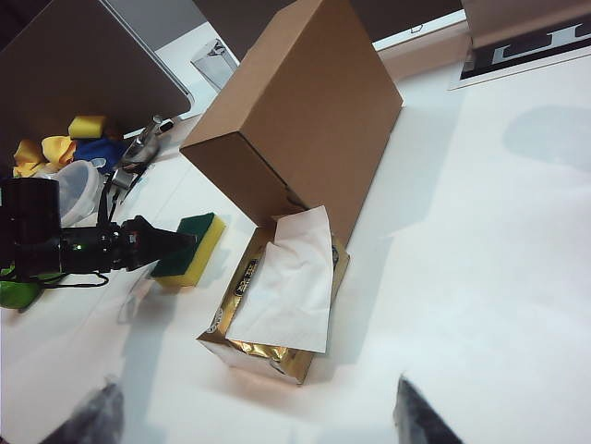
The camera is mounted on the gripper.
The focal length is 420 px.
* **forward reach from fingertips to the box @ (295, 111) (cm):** 31.9
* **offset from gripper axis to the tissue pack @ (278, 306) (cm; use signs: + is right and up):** -1.4, -16.8
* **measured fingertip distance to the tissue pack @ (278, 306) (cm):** 26.5
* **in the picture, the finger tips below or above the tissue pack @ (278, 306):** below
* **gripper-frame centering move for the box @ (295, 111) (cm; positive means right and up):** -0.2, -3.4
